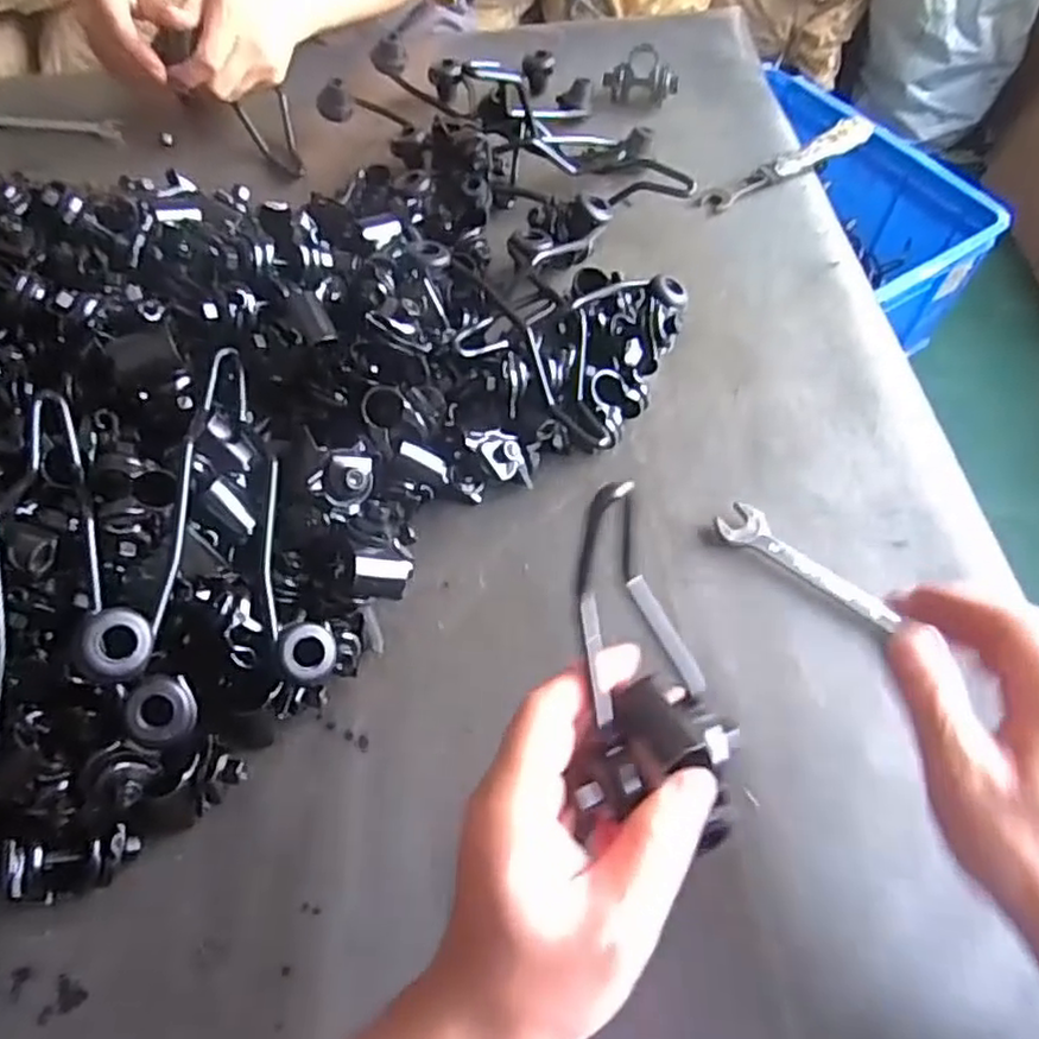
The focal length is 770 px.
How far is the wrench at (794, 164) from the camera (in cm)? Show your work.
Edges: (702, 207), (872, 122)
Real size parallel to the image plane ≈ 16.4 cm
Size in pixels = √((872 - 702)² + (207 - 122)²) = 190 px
Distance = focal length × real size / size in pixels = 770 × 16.4 / 190 = 66.5 cm
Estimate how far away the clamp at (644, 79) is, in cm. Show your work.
Edges: (612, 103), (664, 61)
Real size parallel to the image plane ≈ 6.2 cm
Size in pixels = √((664 - 612)² + (103 - 61)²) = 67 px
Distance = focal length × real size / size in pixels = 770 × 6.2 / 67 = 71.3 cm
